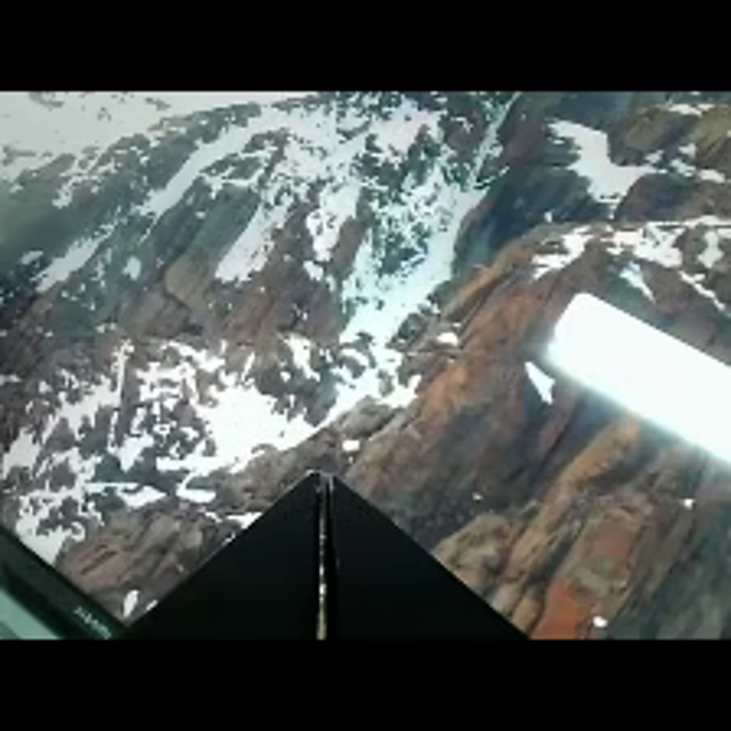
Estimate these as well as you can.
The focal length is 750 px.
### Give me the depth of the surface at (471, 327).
46.0 cm, roughly.

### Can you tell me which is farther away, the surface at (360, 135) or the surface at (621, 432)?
The surface at (360, 135) lies farther out.

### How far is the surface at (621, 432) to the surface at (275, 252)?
About 24.4 cm.

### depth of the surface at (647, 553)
40.2 cm from the camera.

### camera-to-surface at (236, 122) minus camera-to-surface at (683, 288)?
It's 9.7 cm farther away.

